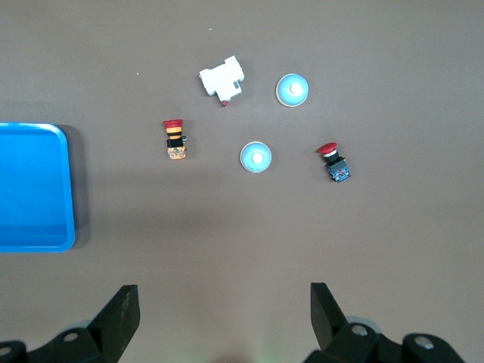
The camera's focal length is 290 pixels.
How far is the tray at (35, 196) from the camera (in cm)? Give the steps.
Actual size: about 26.0 cm
Edge pixels: (37, 124), (37, 252)
Size in the image = 252 - 124 = 128 px
Depth = focal length * actual size / size in the image = 290 * 26.0 / 128 = 58.9 cm
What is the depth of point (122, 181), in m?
0.612
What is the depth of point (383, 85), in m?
0.595
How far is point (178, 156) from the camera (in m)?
0.580
